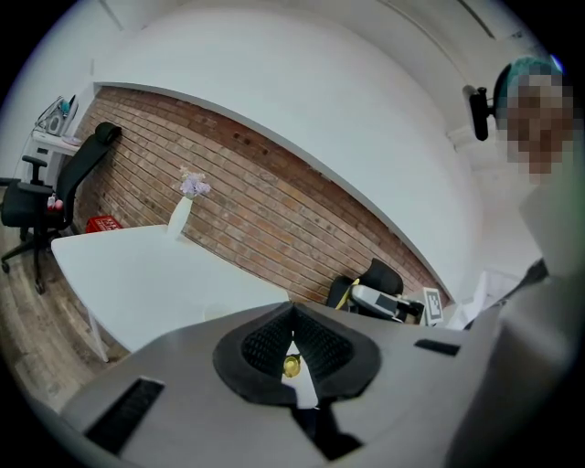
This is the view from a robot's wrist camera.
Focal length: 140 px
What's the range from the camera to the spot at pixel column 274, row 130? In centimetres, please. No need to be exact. around 57 centimetres
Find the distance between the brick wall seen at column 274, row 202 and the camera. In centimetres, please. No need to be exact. around 75 centimetres
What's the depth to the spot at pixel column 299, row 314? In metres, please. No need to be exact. around 0.09 metres
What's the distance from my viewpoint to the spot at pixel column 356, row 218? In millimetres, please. around 856 millimetres
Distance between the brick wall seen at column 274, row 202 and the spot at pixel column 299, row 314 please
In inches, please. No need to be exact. around 28 inches
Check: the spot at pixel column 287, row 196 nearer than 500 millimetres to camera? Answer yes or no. no
